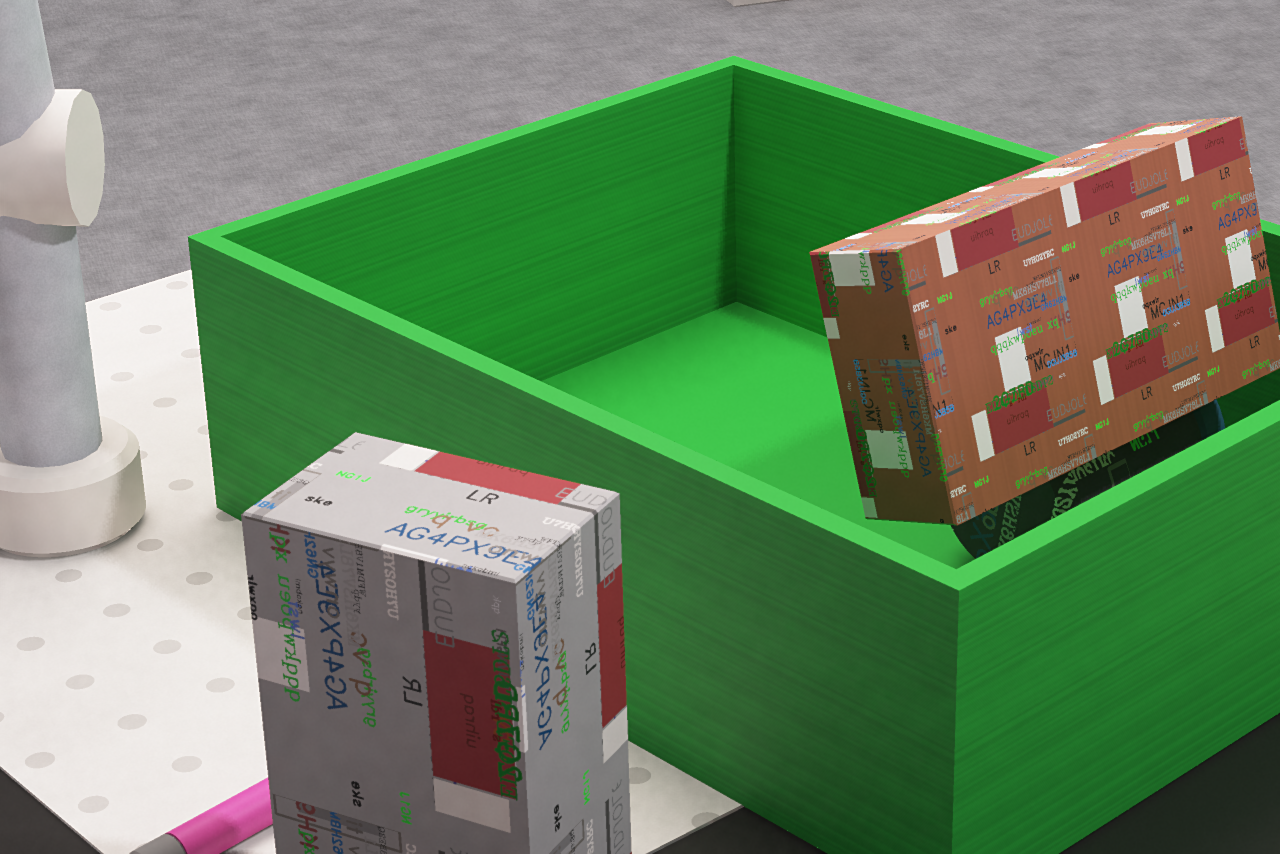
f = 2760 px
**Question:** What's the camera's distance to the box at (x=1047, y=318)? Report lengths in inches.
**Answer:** 37.5 inches

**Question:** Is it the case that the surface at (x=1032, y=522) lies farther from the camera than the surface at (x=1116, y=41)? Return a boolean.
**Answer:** false

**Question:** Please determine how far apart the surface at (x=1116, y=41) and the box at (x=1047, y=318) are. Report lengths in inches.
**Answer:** 137.5 inches

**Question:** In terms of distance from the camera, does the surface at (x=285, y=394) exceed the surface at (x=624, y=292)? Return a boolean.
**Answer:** false

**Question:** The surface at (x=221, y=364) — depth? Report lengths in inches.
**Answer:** 43.1 inches

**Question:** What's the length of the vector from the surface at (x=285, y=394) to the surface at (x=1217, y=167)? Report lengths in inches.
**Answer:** 14.2 inches

